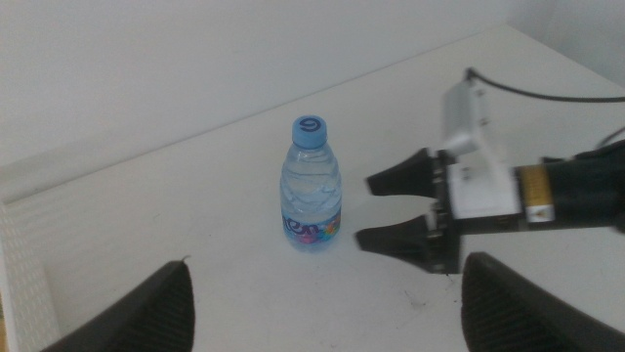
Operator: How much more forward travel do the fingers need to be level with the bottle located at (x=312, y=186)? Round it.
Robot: 29 cm in the pointing direction.
